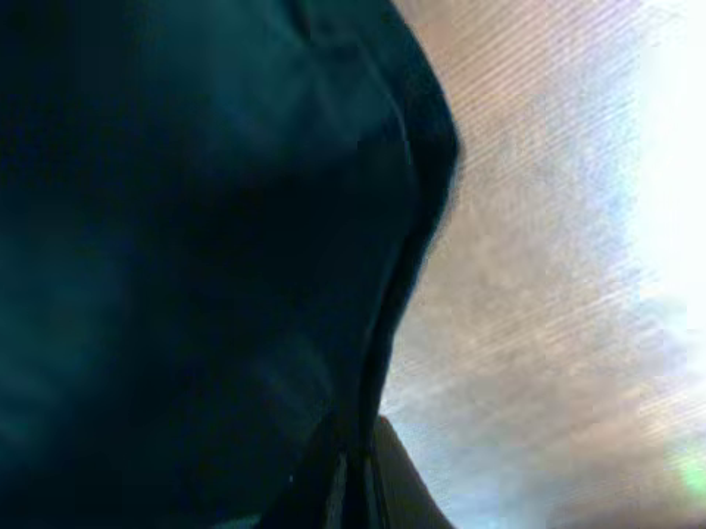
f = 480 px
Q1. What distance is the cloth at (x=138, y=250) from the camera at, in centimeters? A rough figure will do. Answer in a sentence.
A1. The cloth at (x=138, y=250) appears at a camera distance of 20 centimeters.

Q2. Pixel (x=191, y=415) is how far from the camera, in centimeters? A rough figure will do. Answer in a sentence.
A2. Pixel (x=191, y=415) sits 24 centimeters from the camera.

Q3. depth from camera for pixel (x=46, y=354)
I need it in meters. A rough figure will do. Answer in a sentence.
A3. Pixel (x=46, y=354) is at a depth of 0.24 meters.

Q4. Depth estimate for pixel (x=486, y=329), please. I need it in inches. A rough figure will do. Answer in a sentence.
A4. The distance between the lens and pixel (x=486, y=329) is 7 inches.

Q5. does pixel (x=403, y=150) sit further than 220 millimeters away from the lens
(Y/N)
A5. N

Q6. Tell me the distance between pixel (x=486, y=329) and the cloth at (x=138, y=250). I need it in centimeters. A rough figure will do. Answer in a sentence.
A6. The cloth at (x=138, y=250) lies at a distance from pixel (x=486, y=329) of about 15 centimeters.

